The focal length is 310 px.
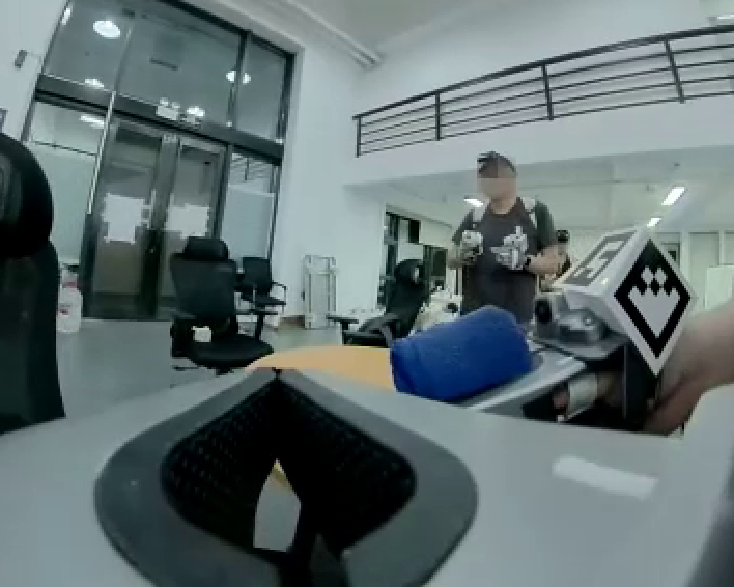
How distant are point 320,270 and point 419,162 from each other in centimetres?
218.8

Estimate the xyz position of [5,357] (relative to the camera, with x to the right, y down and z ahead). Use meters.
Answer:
(-0.443, 0.118, 0.239)

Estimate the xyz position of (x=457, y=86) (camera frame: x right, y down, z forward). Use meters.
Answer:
(1.390, -2.721, 3.792)

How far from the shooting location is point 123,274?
2.865 metres

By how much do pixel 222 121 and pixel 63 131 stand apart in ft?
6.929

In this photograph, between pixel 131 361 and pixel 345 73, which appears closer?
pixel 131 361

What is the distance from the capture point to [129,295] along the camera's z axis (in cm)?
296.8

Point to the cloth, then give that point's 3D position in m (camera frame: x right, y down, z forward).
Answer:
[461,353], at (0.061, 0.039, 0.213)

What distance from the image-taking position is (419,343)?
218 millimetres

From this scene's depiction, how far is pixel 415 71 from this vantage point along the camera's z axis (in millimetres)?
4235

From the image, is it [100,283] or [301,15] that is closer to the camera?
[100,283]

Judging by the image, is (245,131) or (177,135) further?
(245,131)

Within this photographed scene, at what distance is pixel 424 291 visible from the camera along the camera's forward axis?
6.555 ft

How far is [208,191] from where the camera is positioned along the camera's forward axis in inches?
137.40

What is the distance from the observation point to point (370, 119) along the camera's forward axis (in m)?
4.799

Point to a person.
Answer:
(504, 243)

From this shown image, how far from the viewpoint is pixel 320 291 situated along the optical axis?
4.961 metres

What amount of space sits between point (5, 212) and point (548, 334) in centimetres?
56.8

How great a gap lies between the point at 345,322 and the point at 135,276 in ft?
8.498
